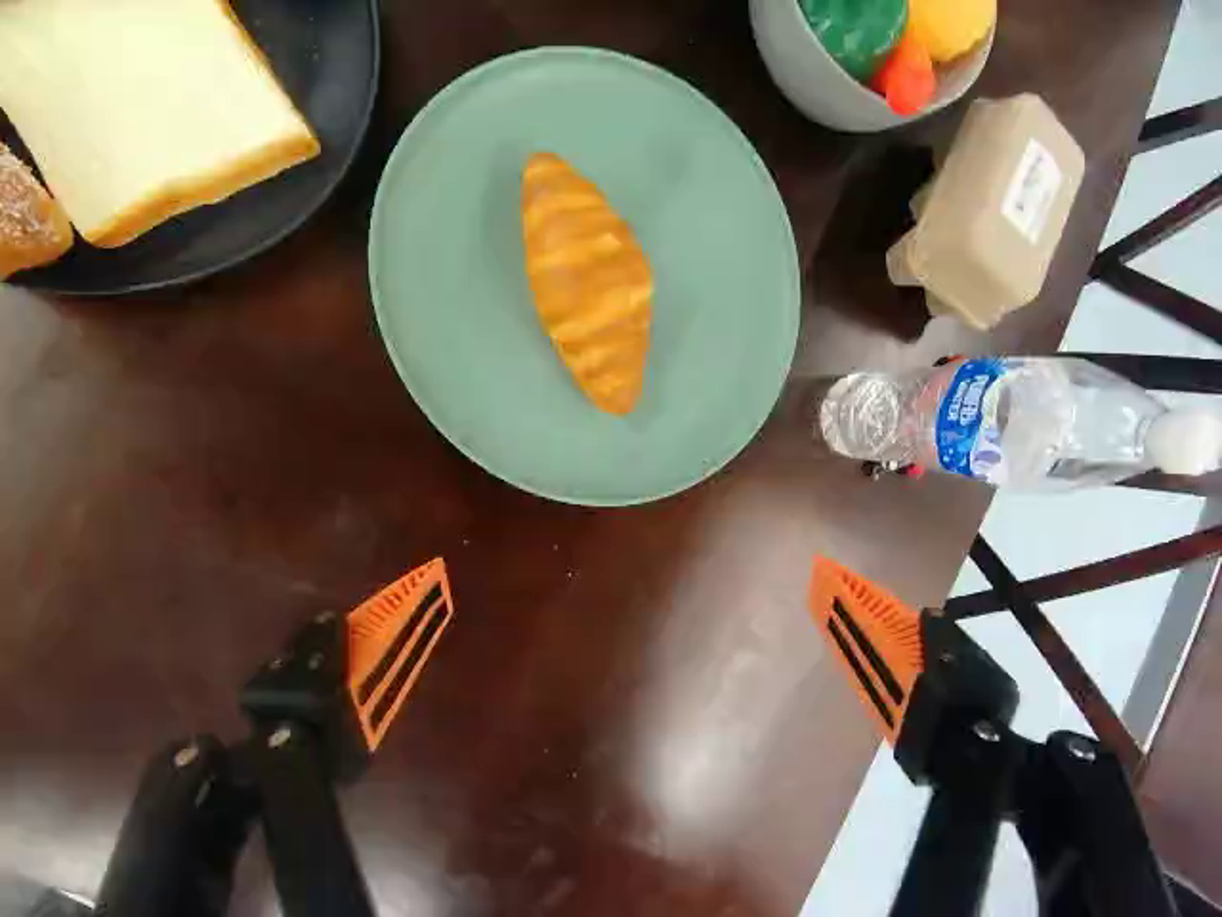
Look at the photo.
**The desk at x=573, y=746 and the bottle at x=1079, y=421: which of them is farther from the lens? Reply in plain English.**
The farther one is the desk.

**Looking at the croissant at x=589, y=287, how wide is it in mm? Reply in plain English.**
Roughly 65 millimeters.

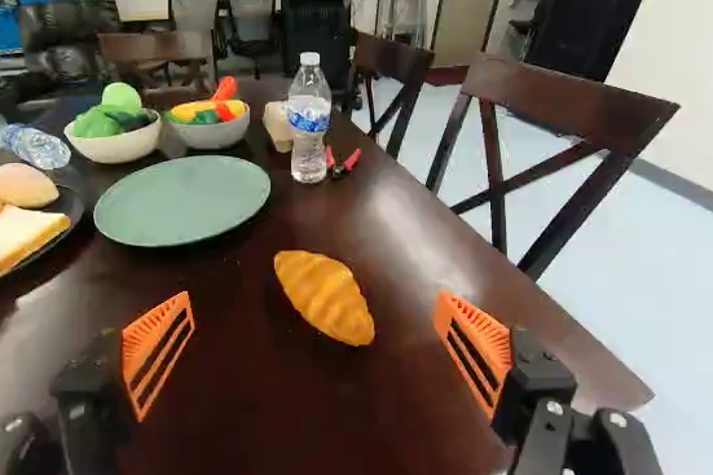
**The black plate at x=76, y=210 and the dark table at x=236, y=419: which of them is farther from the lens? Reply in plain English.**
The farther one is the black plate.

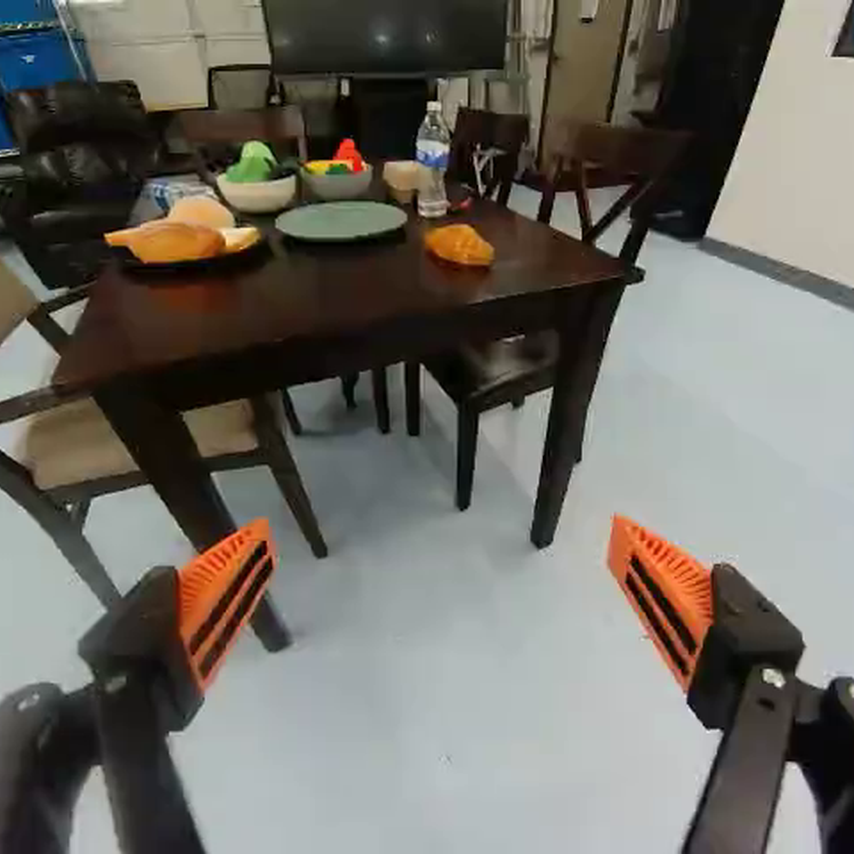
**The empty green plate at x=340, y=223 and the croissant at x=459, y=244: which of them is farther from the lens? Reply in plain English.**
The farther one is the empty green plate.

